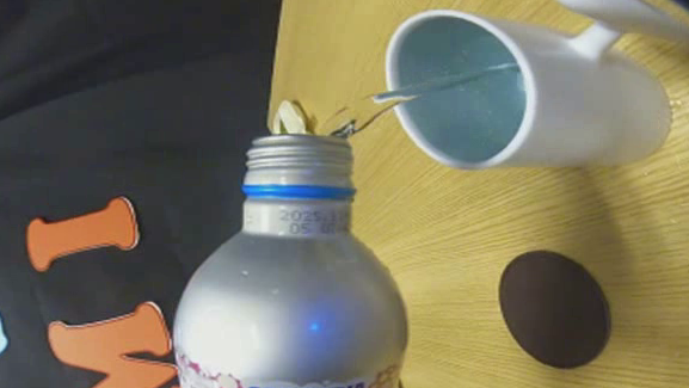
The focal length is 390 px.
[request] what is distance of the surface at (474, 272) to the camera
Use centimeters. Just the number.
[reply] 22.6
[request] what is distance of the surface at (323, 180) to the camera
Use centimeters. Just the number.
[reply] 8.8
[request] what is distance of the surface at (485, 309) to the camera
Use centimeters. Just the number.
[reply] 22.1
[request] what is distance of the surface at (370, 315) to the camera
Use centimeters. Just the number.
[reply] 8.3
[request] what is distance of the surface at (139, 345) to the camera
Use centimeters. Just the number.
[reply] 59.7
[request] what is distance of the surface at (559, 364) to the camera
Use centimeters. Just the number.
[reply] 16.3
